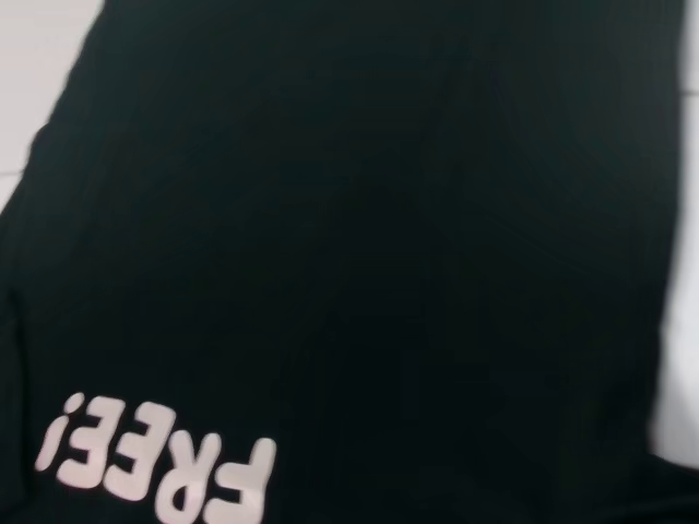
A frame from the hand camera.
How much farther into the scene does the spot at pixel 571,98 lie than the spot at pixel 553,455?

8.5 centimeters

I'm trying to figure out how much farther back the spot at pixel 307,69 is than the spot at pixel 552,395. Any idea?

18.8 centimeters

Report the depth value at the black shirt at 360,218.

39.0 centimeters

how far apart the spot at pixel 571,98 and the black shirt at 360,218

13.4 centimeters

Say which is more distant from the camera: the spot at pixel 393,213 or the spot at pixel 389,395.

the spot at pixel 393,213

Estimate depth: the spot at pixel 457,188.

36.9 centimeters

